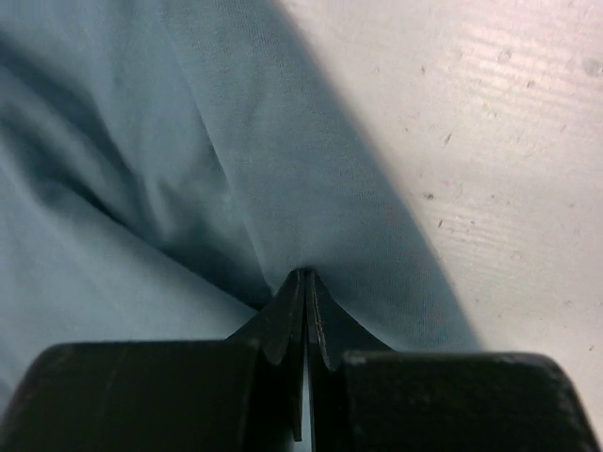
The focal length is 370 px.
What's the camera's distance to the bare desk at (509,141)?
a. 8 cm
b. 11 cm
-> b
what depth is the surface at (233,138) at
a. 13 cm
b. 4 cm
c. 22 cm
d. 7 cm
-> a
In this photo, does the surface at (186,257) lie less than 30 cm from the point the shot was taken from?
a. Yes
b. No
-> a
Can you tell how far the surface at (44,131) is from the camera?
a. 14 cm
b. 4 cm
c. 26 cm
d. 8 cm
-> a
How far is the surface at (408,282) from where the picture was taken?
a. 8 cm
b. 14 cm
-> b
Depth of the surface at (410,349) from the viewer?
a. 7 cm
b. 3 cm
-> b
